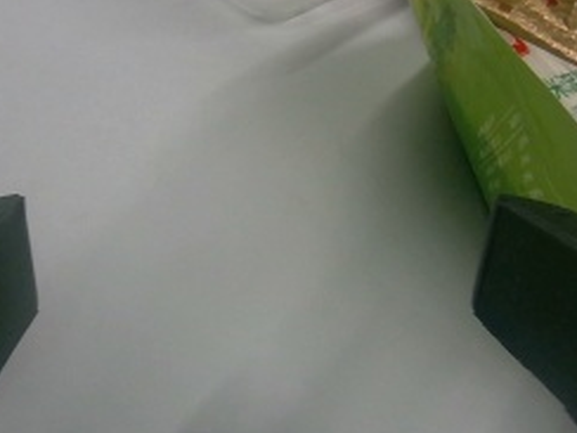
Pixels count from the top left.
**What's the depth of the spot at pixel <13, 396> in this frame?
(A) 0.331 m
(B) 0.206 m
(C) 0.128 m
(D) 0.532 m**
(C)

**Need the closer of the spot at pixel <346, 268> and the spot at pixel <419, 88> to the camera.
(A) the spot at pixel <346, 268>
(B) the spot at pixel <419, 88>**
(A)

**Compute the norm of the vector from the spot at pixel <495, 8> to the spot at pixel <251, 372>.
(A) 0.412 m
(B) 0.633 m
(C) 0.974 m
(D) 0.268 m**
(D)

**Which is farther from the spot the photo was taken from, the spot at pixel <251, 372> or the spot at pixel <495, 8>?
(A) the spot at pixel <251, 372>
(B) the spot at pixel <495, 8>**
(B)

